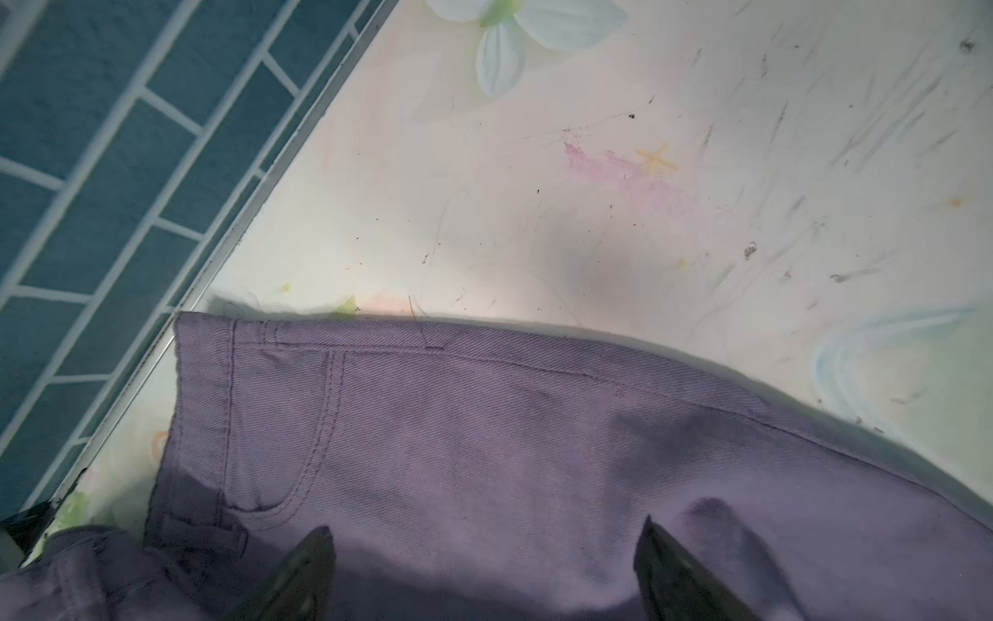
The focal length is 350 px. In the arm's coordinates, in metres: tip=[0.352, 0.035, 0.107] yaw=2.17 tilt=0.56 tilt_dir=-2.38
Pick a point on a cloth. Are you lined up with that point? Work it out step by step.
Cloth: pixel (484, 456)
Where the gripper would land: (506, 439)
Error right in the image: about -0.011 m
Error up in the image: about -0.008 m
Image right, in the arm's axes = (cos(yaw), sin(yaw)) = (cos(2.17), sin(2.17)) = (-0.564, 0.826)
Image up, in the arm's axes = (-sin(yaw), cos(yaw)) = (-0.826, -0.564)
Move = error right * image right + error up * image up = -0.011 * (-0.564, 0.826) + (-0.008) * (-0.826, -0.564) = (0.013, -0.005) m
Target = tip + move = (0.352, 0.035) + (0.013, -0.005) = (0.365, 0.030) m
Length of the move = sqrt(0.013^2 + (-0.005)^2) = 0.014 m
Lined up (within 0.02 m)? 0.014 < 0.02, so yes
